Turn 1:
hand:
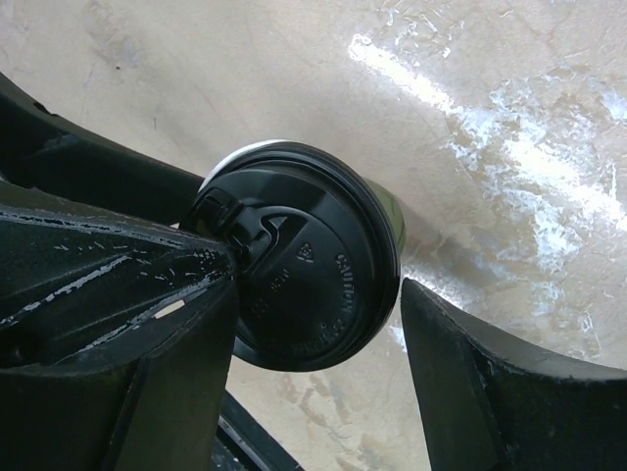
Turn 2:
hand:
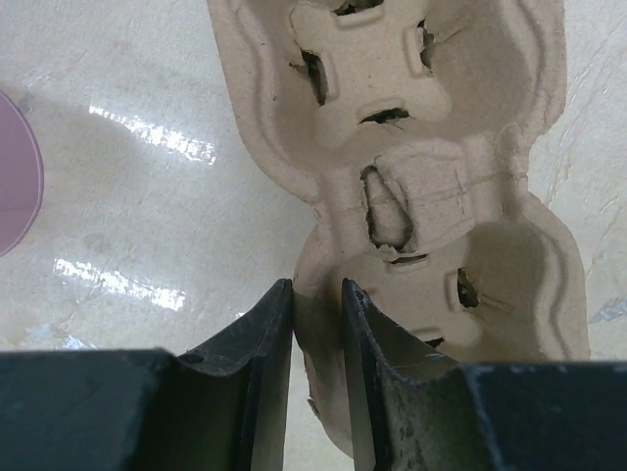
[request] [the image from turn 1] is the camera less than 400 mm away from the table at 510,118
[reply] Yes.
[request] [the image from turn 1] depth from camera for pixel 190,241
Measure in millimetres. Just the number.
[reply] 131
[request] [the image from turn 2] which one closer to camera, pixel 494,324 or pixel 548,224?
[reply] pixel 548,224
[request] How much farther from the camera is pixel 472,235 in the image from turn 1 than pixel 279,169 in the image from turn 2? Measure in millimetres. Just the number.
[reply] 101
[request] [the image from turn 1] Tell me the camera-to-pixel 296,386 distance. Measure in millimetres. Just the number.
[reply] 289
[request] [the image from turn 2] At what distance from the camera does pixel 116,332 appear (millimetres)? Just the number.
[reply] 213
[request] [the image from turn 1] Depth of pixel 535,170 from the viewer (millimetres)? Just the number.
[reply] 208
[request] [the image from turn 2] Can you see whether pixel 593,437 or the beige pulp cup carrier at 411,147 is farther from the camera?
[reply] beige pulp cup carrier at 411,147
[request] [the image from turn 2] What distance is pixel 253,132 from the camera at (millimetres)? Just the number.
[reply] 121
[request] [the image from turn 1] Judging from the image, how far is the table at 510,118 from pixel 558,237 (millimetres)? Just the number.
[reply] 70
